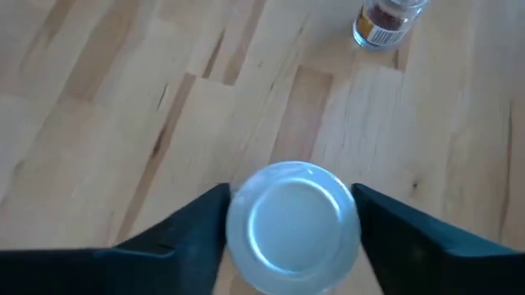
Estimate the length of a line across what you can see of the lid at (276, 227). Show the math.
Actual size ≈ 4.4 cm
Endpoints: (226, 227), (359, 227)
Size in pixels = 359 - 226 = 133 px
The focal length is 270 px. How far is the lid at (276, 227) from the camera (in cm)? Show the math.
Depth = focal length · actual size / size in pixels = 270 · 4.4 / 133 = 8.9 cm
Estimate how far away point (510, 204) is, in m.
0.195
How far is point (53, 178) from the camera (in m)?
0.196
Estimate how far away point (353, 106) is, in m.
0.211
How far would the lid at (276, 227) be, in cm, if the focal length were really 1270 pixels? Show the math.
Depth = focal length · actual size / size in pixels = 1270 · 4.4 / 133 = 42.0 cm
